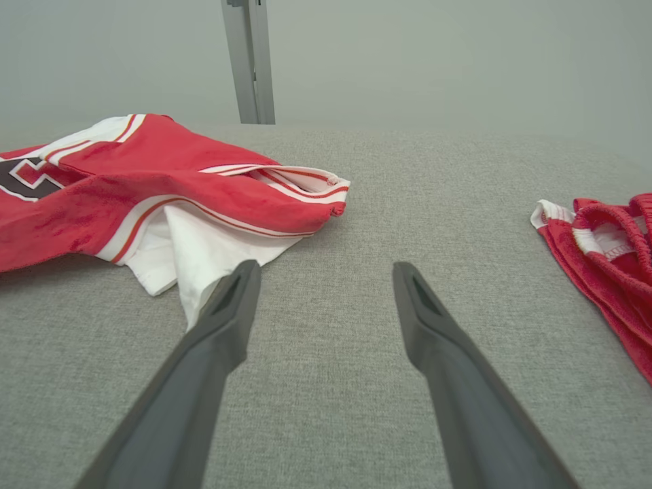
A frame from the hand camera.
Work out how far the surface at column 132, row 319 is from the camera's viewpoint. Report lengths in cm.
18 cm
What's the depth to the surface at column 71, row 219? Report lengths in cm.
19 cm
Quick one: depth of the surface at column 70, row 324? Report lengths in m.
0.18 m
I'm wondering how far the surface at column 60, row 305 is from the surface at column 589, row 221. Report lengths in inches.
13 in
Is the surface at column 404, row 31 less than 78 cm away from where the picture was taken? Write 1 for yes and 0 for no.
1
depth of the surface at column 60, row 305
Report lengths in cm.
19 cm
